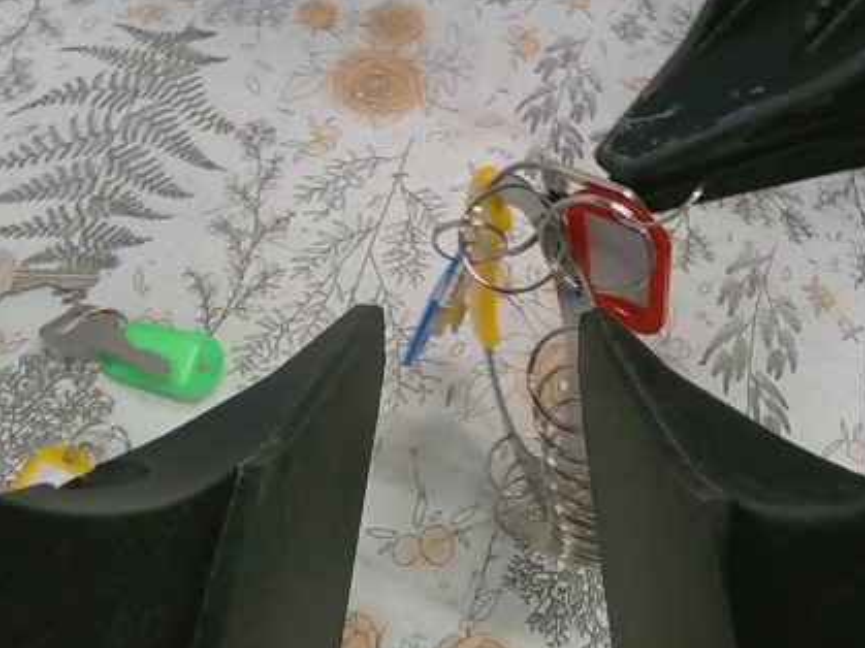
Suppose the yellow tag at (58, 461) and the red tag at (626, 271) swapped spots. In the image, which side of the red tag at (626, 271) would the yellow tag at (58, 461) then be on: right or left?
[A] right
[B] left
A
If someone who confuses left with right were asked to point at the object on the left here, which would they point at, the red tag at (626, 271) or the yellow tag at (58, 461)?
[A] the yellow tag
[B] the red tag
B
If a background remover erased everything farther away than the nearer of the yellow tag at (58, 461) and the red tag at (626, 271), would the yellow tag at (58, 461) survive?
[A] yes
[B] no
B
